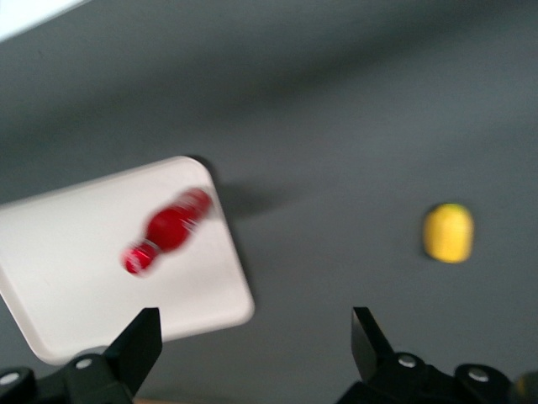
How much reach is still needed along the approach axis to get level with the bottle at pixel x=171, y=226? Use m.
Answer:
about 0.182 m
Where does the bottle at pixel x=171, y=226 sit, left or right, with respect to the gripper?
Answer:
left
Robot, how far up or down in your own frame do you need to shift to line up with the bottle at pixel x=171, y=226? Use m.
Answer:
up by 0.005 m
